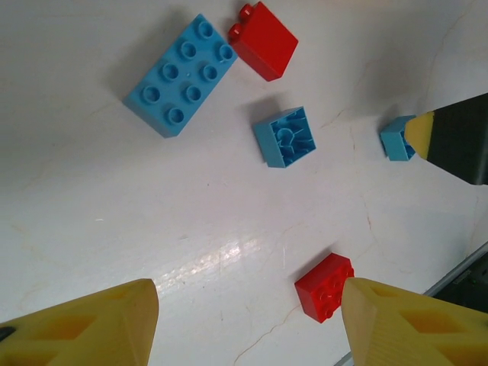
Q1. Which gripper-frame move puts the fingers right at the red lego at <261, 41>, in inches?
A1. right by 0.3 inches; up by 2.8 inches; forward by 5.6 inches

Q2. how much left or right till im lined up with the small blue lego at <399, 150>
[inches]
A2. right by 5.5 inches

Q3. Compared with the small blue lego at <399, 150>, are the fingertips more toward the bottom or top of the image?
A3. bottom

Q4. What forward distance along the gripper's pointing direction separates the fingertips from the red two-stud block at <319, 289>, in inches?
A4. 4.1 inches

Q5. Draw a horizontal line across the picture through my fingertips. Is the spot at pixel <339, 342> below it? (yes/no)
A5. yes

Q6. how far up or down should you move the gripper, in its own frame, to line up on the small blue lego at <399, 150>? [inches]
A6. down by 0.8 inches

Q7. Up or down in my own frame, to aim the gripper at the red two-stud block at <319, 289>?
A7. down

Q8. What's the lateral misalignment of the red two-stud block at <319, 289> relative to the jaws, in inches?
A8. right by 2.2 inches

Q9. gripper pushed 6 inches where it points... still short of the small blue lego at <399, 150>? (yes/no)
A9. yes

